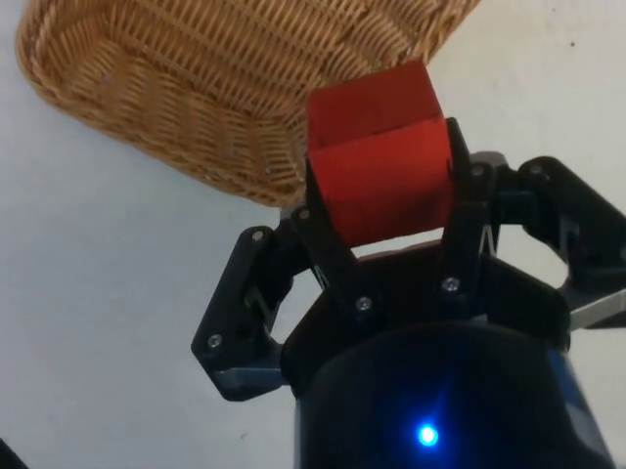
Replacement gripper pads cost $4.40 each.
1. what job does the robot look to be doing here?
moving a red block, probably to or from a basket
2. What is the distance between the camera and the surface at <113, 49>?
Its depth is about 35.6 centimeters.
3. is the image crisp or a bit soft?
It's a bit soft, with fine detail slightly blurred.
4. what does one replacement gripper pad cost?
One replacement gripper pad costs $4.40.
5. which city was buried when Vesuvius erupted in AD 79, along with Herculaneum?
Pompeii was buried in that eruption.
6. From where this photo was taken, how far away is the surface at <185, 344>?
It's 54.7 centimeters away.
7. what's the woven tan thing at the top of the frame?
It's a wicker basket.
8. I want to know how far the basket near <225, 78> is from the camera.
It's roughly 37.8 centimeters from the lens.
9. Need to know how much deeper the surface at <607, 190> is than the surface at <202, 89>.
Something like 10.7 centimeters.
